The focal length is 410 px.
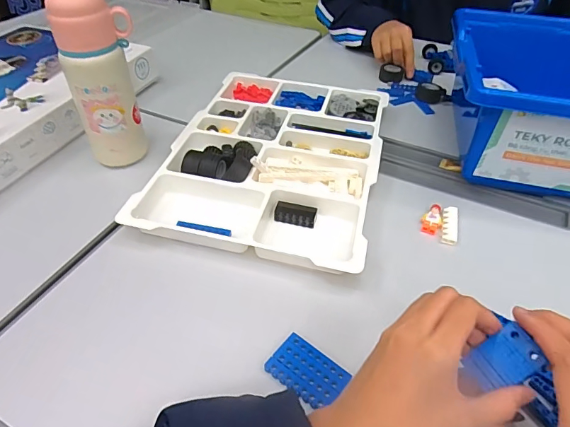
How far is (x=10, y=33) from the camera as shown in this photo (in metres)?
0.740

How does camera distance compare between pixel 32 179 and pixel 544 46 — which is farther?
pixel 544 46

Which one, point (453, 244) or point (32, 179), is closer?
point (453, 244)

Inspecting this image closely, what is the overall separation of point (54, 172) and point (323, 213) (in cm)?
36.0

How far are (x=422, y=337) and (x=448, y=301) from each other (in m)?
0.035

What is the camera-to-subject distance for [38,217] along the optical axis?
0.540 metres

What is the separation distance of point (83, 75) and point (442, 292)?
0.435m

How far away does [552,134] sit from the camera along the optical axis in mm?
457

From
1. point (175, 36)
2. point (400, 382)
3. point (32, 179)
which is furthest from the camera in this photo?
point (175, 36)

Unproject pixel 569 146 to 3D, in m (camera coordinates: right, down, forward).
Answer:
(0.315, -0.074, 0.462)

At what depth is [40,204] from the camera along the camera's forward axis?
1.759ft

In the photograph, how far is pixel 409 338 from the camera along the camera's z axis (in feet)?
0.880

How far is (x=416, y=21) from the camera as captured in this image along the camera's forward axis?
3.126ft

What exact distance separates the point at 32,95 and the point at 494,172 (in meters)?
0.636

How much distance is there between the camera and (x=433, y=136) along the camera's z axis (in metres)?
0.659

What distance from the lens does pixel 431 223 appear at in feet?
1.583

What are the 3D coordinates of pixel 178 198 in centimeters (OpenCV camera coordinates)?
(-12.9, -1.8, 49.1)

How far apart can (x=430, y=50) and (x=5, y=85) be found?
2.526ft

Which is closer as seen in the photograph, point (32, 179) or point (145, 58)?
point (32, 179)

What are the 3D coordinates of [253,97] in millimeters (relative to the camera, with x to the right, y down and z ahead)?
(-52, -195, 689)

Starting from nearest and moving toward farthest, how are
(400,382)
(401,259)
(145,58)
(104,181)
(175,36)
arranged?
(400,382), (401,259), (104,181), (145,58), (175,36)

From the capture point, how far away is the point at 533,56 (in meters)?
0.723

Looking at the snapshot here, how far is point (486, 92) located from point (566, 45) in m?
0.398
